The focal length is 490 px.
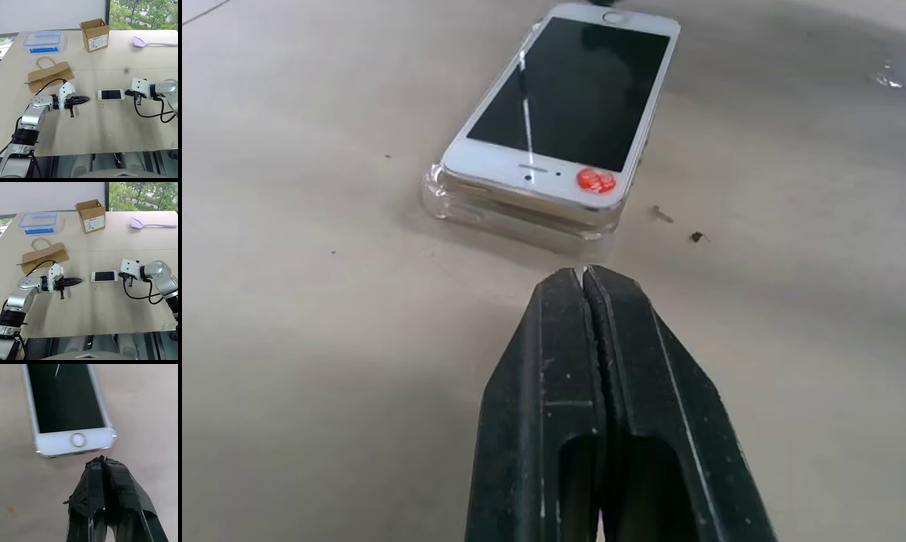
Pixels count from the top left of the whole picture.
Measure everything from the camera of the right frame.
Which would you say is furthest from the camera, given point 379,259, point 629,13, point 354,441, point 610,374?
point 629,13

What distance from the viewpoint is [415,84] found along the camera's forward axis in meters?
0.179

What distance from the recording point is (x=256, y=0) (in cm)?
21.3

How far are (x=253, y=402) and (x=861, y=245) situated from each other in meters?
0.170

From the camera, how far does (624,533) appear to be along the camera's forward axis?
6.4 centimetres

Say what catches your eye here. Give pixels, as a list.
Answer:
- clear plastic phone case (464, 201)

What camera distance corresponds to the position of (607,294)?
0.256 feet

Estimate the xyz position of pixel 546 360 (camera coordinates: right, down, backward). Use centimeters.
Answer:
(0.0, 1.2, -6.5)

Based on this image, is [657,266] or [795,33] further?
[795,33]

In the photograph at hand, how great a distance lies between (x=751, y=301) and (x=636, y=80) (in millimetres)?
93

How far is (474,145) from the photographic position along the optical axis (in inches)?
5.89

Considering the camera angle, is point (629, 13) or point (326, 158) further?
point (629, 13)

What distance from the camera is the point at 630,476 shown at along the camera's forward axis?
2.37 inches

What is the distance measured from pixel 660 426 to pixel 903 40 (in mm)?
286

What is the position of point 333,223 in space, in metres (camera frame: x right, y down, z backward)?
(-0.059, -0.013, -0.136)

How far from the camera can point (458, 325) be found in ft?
0.388

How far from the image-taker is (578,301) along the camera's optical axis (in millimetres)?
78

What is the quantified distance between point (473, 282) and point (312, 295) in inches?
1.57
